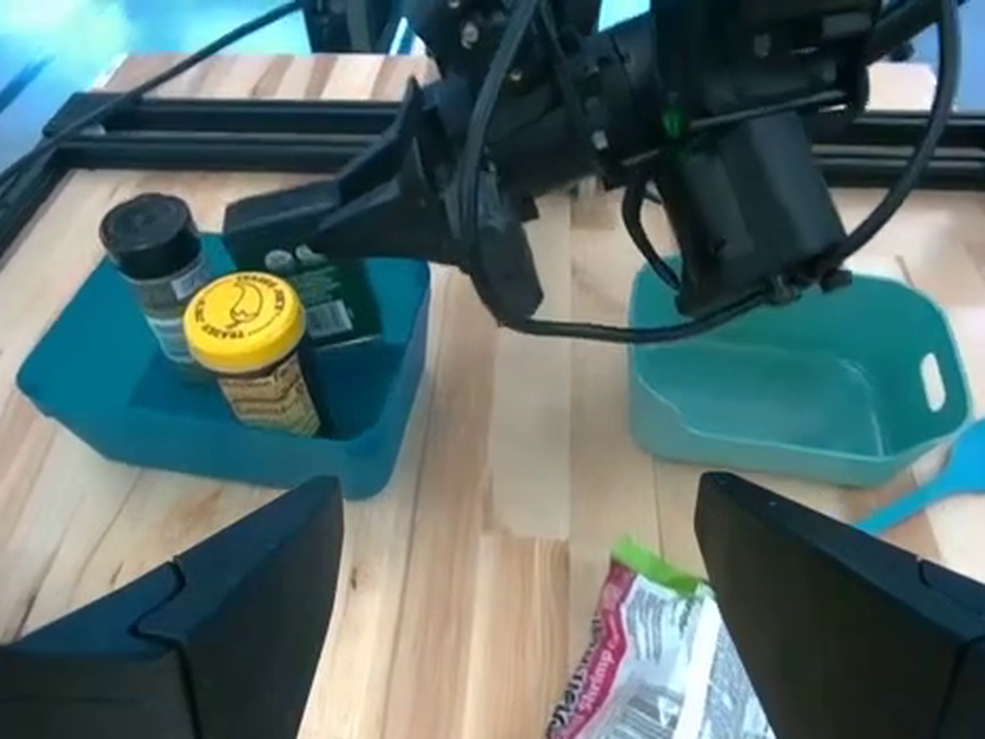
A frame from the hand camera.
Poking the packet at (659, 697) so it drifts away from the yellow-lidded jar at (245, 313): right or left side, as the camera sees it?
Left
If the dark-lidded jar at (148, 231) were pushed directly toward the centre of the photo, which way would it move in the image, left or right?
Right
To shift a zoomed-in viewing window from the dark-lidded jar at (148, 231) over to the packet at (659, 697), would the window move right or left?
Right
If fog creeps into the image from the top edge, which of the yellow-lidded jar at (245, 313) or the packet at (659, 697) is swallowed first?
The yellow-lidded jar
